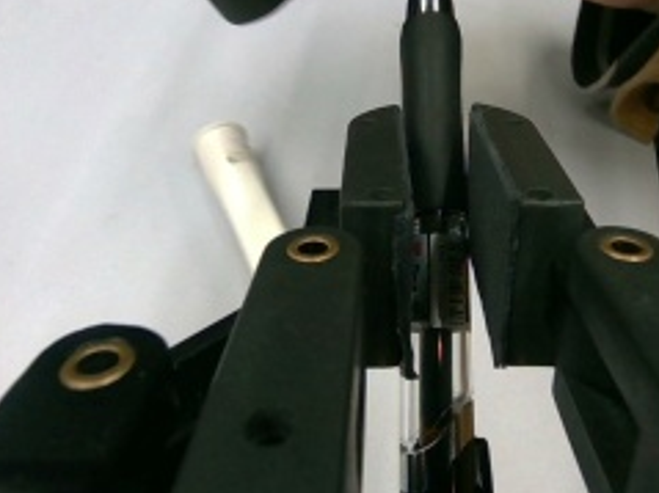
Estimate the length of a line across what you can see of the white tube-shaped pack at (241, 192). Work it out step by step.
Real span ≈ 2.0 cm
Endpoints: (220, 201), (264, 184)
Span in pixels = √((264 - 220)² + (201 - 184)²) = 47 px
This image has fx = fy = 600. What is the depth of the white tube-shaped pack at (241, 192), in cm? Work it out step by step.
Depth = focal length · real span / span in pixels = 600 · 2.0 / 47 = 25.5 cm
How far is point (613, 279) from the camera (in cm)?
6.8
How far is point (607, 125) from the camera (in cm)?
29.4
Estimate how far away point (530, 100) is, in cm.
30.5
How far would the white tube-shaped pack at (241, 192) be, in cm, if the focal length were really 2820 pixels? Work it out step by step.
Depth = focal length · real span / span in pixels = 2820 · 2.0 / 47 = 120.0 cm
